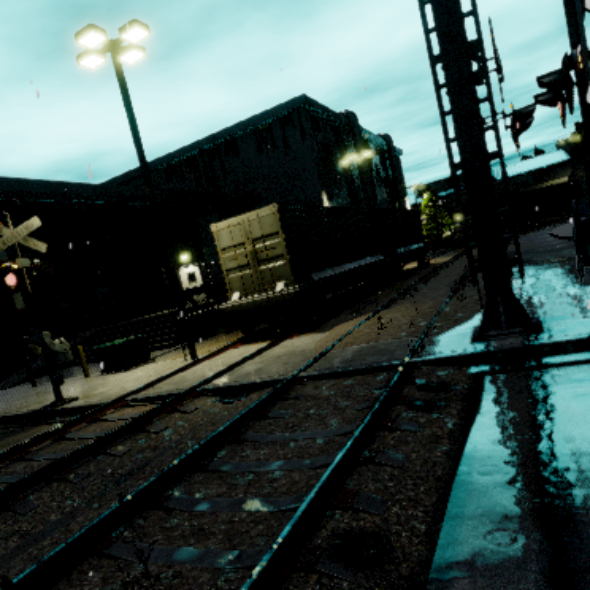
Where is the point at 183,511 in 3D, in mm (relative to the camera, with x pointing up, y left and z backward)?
(-2251, 1162, -4949)

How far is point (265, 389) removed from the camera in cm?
978

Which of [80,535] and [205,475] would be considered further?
[205,475]

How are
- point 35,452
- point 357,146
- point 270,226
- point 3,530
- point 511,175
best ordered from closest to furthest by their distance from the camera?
point 3,530
point 35,452
point 270,226
point 357,146
point 511,175

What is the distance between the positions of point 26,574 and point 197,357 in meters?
12.2

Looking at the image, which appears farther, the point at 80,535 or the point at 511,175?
the point at 511,175

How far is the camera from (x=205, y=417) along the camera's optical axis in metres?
9.00

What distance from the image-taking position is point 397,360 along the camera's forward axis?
354 inches

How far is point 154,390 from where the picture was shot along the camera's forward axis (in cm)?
1163

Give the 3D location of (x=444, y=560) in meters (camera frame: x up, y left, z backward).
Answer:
(-1.88, -1.04, -3.55)

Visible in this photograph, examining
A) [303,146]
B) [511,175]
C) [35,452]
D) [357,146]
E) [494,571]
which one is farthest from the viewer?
[511,175]

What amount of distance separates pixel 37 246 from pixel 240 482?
10535 millimetres

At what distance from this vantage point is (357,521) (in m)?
4.12

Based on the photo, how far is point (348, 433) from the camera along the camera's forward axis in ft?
20.4

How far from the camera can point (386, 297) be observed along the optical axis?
22499 mm

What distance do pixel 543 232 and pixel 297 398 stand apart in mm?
49118

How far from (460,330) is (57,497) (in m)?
8.02

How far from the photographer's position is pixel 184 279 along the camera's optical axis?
32.2 meters

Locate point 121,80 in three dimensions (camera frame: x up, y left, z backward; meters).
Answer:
(6.37, 5.28, -15.46)

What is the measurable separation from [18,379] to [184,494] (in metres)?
20.3

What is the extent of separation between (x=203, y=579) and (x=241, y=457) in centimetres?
257

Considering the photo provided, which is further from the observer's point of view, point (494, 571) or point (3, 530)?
point (3, 530)

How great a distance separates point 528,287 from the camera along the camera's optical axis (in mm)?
15691
